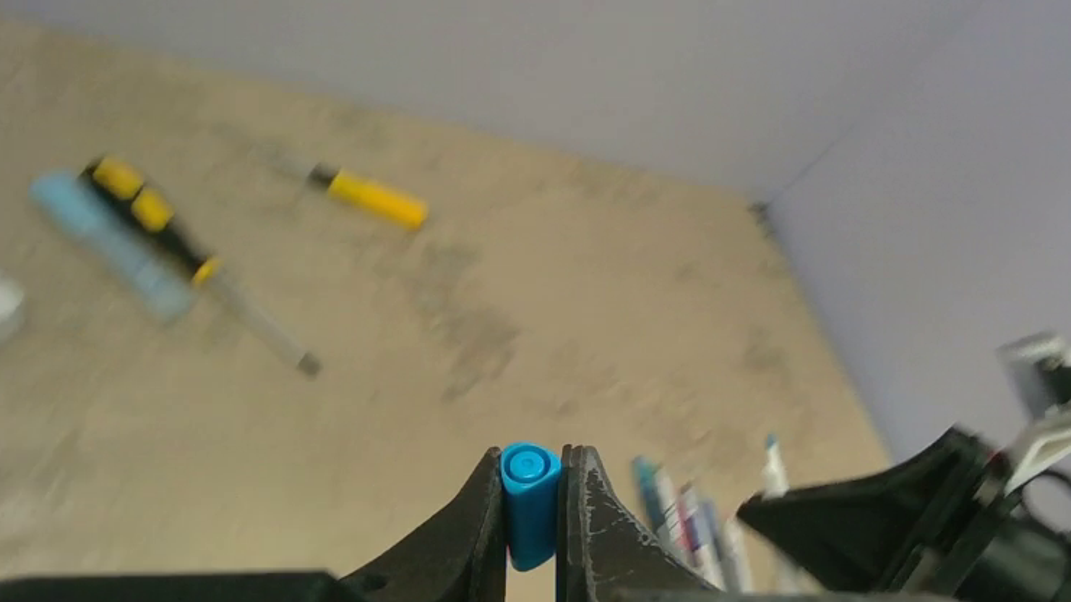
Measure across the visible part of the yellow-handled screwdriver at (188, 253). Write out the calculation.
True size ≈ 19.7 cm
Endpoints: (95, 160), (310, 375)
Size in pixels = √((310 − 95)² + (375 − 160)²) = 304 px
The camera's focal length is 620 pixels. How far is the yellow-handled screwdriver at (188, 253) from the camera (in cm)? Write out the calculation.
Depth = focal length × true size / size in pixels = 620 × 19.7 / 304 = 40.2 cm
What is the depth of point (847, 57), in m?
0.775
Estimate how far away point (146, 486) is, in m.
0.351
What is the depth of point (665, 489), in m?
0.549
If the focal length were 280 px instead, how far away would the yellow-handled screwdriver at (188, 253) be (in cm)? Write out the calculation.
Depth = focal length × true size / size in pixels = 280 × 19.7 / 304 = 18.1 cm
